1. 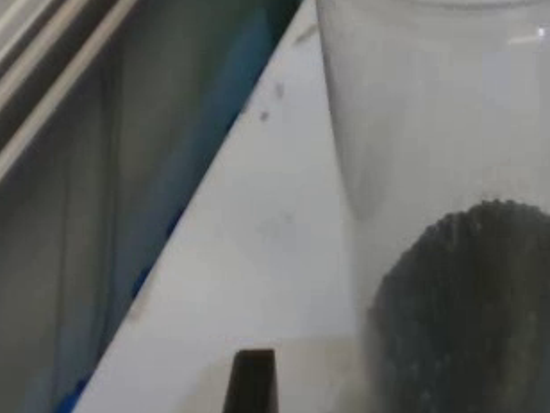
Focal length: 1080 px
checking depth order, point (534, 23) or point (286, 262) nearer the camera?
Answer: point (534, 23)
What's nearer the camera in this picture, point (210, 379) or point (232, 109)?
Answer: point (210, 379)
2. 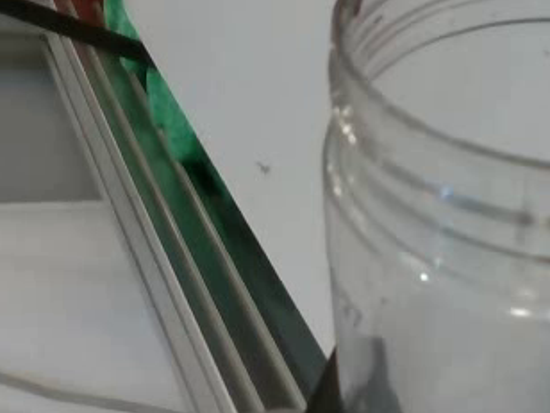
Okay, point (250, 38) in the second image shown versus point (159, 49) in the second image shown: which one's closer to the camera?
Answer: point (250, 38) in the second image shown
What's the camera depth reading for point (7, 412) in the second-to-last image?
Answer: 698 mm
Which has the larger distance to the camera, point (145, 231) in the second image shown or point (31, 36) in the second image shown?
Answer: point (31, 36) in the second image shown
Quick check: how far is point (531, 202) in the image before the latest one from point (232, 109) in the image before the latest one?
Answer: 751 mm
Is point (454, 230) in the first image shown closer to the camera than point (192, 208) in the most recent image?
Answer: yes
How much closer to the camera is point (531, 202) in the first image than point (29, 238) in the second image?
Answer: 672 mm
